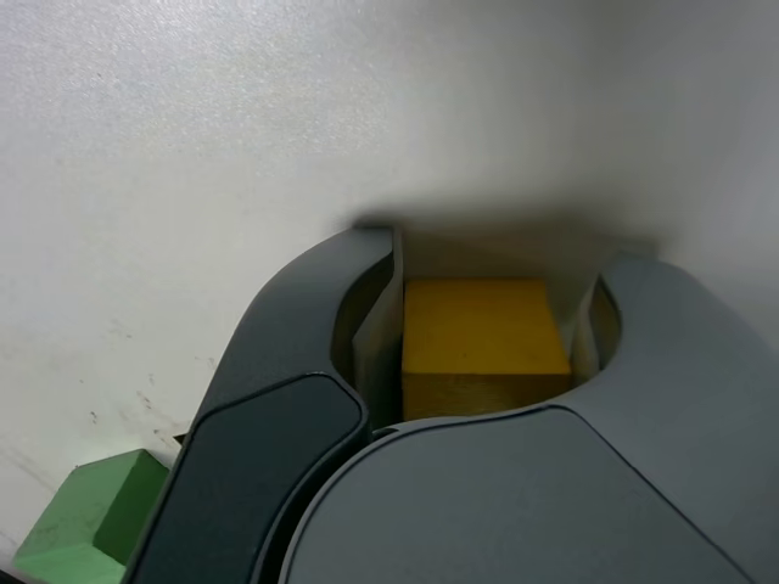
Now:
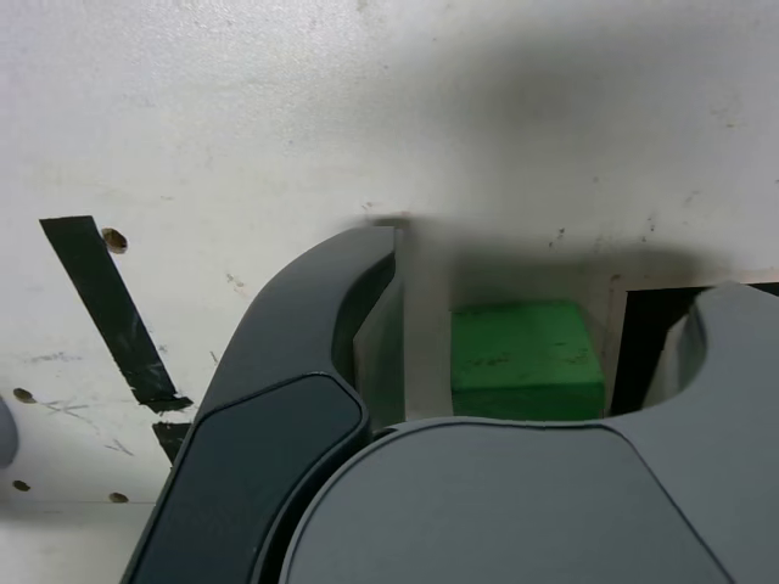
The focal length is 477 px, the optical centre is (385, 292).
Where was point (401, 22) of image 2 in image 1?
out of view
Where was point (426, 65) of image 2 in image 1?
out of view
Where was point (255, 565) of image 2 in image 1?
on the gripper
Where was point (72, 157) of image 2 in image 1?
out of view
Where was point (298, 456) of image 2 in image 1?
on the gripper
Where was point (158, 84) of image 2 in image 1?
out of view
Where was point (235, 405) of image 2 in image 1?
on the gripper
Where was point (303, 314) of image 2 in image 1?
on the gripper
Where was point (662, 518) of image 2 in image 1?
on the gripper
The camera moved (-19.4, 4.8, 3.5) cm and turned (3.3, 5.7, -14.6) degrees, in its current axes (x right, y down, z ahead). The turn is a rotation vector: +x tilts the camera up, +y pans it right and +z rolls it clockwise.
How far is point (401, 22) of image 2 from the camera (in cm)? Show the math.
In image 1: out of view, so can't triangulate
Estimated depth ≈ 11.4 cm
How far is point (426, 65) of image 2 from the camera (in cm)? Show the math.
In image 1: out of view, so can't triangulate
Estimated depth ≈ 11.8 cm
